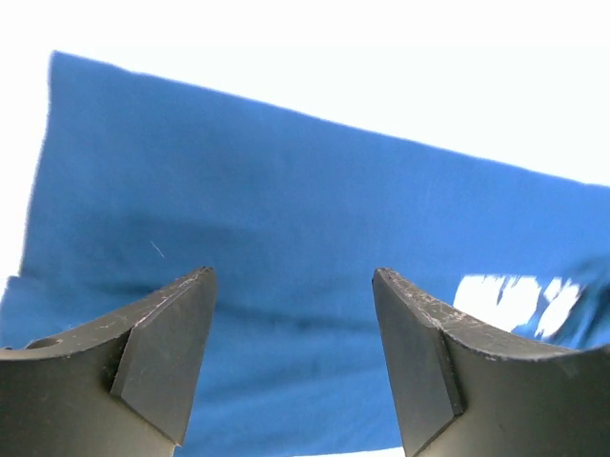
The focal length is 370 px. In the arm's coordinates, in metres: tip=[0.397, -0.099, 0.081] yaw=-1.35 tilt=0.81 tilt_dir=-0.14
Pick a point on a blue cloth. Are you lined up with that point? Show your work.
Blue cloth: at (166, 178)
Going straight down, the gripper lands at: (257, 247)
Offset right in the picture ~ -0.046 m
Offset up in the picture ~ 0.039 m
Picture right, in the arm's axes = (cos(yaw), sin(yaw)) = (cos(-1.35), sin(-1.35)) = (0.219, -0.976)
Picture up, in the arm's axes = (-sin(yaw), cos(yaw)) = (0.976, 0.219)
Move = offset right * picture right + offset up * picture up = -0.046 * (0.219, -0.976) + 0.039 * (0.976, 0.219) = (0.028, 0.053) m
New position = tip + move = (0.397, -0.099) + (0.028, 0.053) = (0.425, -0.046) m
Length of the move = sqrt(0.028**2 + 0.053**2) = 0.060 m
Lined up (within 0.02 m)? 0.060 >= 0.02, so no
